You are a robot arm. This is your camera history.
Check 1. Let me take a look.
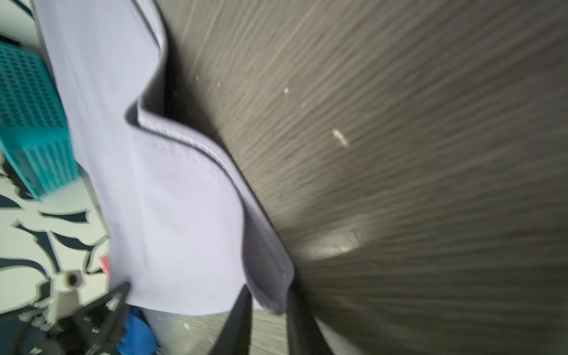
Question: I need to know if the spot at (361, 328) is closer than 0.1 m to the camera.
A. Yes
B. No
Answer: A.

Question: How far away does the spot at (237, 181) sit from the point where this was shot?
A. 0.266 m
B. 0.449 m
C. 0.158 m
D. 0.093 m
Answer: D.

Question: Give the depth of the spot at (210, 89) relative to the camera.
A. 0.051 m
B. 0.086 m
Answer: B.

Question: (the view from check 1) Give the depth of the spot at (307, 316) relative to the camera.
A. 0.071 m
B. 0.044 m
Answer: A.

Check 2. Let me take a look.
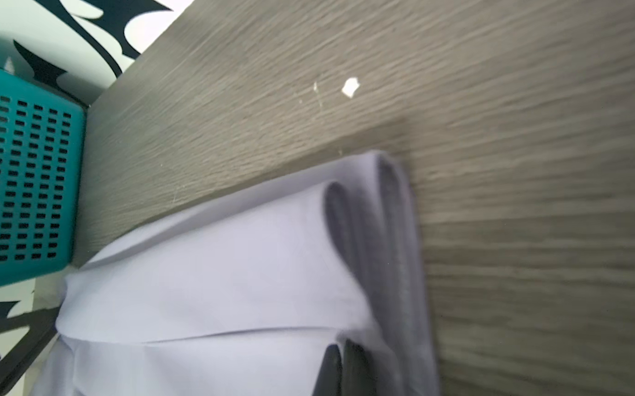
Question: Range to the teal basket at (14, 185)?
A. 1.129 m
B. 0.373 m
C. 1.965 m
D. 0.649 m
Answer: B.

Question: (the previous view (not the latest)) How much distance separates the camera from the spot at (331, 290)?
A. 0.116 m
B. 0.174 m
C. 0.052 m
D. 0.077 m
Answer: D.

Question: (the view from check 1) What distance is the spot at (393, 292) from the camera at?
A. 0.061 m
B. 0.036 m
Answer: A.

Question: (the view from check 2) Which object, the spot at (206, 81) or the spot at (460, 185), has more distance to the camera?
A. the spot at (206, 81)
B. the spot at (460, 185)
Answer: A.

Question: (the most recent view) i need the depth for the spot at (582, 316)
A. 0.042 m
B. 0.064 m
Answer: B.

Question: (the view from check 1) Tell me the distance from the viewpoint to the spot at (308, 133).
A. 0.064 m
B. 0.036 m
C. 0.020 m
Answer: A.

